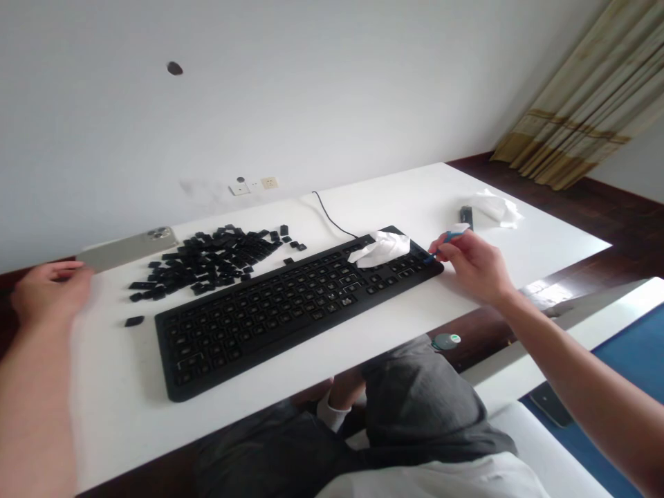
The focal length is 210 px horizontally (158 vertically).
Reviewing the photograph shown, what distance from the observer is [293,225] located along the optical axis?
0.454 meters

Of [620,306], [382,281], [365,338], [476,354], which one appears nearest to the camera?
[365,338]

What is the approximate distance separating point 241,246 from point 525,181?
7.626ft

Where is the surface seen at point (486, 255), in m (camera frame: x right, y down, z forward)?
(0.202, 0.012, 0.271)

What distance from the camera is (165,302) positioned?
0.346 m

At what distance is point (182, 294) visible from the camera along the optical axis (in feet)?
1.160

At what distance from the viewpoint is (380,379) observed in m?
0.425

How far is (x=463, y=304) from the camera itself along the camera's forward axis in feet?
1.029

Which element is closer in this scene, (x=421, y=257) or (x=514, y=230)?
(x=421, y=257)

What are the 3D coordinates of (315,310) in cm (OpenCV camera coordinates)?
(-2.4, 11.7, 31.0)

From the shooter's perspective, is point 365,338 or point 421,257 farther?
point 421,257

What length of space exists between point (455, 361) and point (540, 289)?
69.8cm

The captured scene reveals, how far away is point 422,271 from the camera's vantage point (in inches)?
13.73

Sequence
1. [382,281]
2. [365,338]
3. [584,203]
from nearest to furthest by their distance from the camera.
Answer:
[365,338] → [382,281] → [584,203]

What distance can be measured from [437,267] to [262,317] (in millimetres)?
290

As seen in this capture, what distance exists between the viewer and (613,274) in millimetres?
1086

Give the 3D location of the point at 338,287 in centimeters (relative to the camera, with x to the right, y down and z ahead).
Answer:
(1.0, 7.9, 33.5)

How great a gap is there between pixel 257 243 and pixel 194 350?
23.1cm

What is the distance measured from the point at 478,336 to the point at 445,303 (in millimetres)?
822

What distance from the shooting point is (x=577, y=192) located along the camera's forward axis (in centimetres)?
144.9

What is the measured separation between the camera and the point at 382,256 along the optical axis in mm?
335

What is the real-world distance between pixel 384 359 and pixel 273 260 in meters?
0.342

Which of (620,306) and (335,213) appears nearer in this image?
(335,213)
